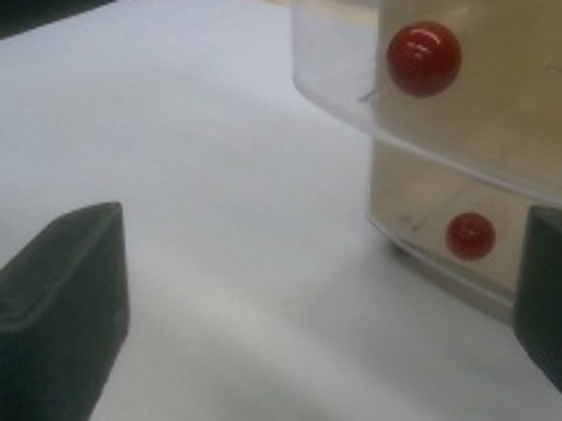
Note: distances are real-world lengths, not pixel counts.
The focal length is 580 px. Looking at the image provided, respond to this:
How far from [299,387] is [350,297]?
0.179ft

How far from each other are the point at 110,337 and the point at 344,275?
0.20m

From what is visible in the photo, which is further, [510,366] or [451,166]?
[510,366]

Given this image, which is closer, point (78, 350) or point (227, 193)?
point (78, 350)

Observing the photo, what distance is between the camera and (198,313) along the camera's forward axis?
26.3cm

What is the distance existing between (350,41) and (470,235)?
0.09 metres

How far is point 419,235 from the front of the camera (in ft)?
0.85

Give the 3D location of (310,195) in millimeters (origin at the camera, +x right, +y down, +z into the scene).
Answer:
(16, -8, 331)

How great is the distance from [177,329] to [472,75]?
17.3 cm

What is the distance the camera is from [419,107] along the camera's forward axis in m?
0.15

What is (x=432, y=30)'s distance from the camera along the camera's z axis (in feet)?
0.43

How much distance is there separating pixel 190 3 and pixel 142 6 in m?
0.05

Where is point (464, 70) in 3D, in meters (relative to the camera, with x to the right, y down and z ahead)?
(0.043, -0.033, 0.135)

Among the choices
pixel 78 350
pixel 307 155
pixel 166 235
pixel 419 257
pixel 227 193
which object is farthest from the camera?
pixel 307 155

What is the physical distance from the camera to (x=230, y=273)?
283 mm

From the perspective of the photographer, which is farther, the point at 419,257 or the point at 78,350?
the point at 419,257

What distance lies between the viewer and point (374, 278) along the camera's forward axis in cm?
27.9

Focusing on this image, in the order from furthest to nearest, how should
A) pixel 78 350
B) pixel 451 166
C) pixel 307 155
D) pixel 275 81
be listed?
pixel 275 81, pixel 307 155, pixel 451 166, pixel 78 350

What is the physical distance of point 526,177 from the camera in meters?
0.14

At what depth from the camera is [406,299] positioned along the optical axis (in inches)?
10.56

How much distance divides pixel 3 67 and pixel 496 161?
0.45 m

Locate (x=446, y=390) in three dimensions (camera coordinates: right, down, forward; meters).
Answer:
(0.065, 0.071, 0.230)

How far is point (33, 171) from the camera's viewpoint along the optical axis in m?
0.35
